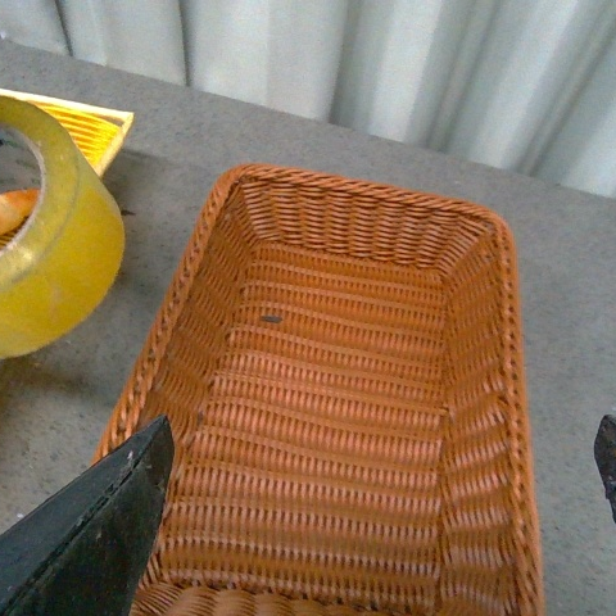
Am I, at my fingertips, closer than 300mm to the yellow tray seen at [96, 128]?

no

